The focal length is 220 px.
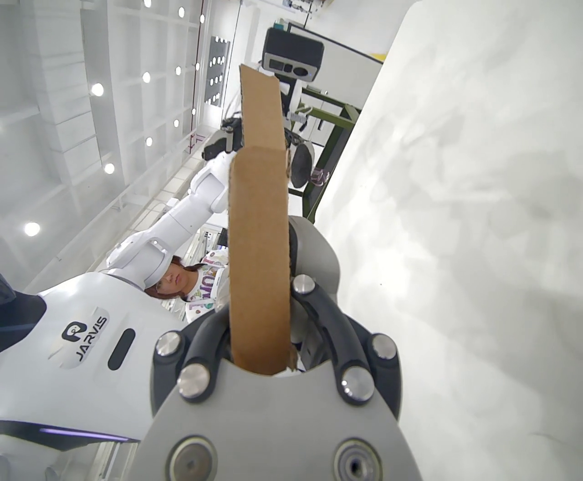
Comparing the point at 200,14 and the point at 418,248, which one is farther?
the point at 200,14

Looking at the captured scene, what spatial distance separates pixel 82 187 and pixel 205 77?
441.8 cm

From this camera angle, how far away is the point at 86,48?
3241 millimetres

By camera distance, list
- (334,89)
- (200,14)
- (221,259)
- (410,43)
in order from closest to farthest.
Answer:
1. (410,43)
2. (221,259)
3. (334,89)
4. (200,14)

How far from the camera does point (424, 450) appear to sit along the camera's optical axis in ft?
0.684

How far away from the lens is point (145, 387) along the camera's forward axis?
0.352 meters

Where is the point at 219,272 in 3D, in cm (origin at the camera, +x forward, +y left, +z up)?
(98.5, 30.4, -20.6)

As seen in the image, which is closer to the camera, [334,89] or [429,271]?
[429,271]

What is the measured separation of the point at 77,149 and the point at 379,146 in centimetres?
535.8

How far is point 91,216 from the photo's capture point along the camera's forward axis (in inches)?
171.02

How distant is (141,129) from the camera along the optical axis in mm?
4929

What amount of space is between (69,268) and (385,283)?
5728mm

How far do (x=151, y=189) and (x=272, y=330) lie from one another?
6.881 metres

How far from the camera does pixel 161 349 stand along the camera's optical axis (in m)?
0.067

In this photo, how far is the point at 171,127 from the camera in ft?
19.782

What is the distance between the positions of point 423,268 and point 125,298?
0.518 m

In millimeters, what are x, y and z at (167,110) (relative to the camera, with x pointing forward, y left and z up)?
(5557, 3099, 3067)

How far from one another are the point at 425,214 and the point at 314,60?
241 mm

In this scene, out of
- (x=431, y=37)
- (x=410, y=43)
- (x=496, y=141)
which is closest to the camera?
(x=496, y=141)

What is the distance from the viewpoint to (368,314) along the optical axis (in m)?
0.372

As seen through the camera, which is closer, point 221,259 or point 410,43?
point 410,43

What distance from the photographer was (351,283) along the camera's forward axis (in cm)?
45.0

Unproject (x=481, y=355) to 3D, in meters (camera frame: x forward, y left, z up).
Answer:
(0.184, -0.185, -0.122)
